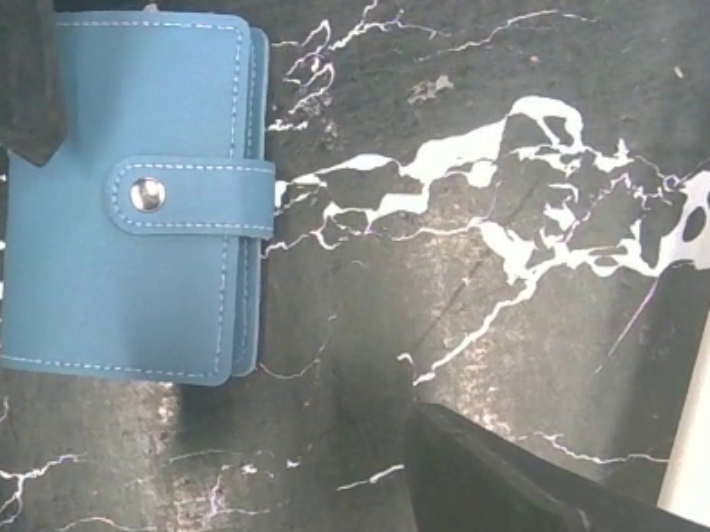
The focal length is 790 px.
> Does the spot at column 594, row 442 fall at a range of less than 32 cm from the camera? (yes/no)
yes
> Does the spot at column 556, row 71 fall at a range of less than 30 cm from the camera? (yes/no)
yes
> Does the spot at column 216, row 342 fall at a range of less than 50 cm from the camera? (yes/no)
yes
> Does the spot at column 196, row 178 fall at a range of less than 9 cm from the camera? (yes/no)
no
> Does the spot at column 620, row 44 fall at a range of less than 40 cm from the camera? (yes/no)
yes
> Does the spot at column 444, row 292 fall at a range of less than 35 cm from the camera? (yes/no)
yes
